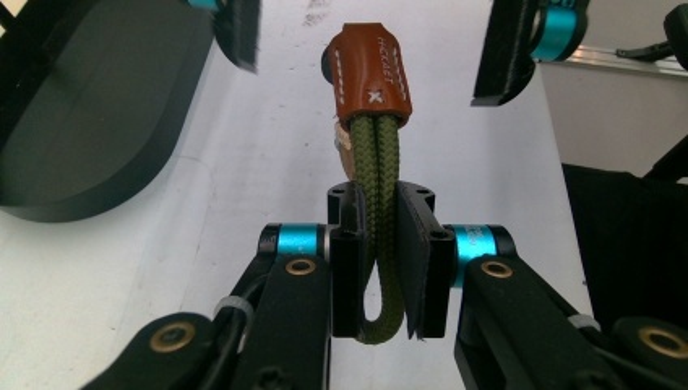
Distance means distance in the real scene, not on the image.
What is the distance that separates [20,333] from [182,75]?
0.206 meters

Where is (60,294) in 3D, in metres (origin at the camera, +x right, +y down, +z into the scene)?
(-0.186, 0.066, 0.230)

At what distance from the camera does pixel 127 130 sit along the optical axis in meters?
0.283

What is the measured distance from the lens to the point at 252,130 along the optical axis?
285 mm

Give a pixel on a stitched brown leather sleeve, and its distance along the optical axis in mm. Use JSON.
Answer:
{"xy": [369, 77], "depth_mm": 93}

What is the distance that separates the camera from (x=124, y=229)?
0.249 meters

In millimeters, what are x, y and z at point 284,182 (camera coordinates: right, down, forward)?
(-45, -9, 265)

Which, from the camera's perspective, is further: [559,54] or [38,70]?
[38,70]

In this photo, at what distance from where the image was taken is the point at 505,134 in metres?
0.284

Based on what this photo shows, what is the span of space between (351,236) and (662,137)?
1335 millimetres

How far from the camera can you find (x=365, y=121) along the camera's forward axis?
0.302ft

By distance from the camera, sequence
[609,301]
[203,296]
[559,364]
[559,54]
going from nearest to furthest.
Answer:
[559,364]
[559,54]
[203,296]
[609,301]

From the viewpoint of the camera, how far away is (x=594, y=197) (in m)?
0.425

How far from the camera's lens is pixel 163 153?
0.264 m

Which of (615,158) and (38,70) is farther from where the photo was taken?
(615,158)

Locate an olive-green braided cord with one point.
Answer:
[377, 195]

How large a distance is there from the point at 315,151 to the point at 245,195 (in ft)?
0.207

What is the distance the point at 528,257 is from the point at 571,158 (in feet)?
3.021

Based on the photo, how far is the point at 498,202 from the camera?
259mm
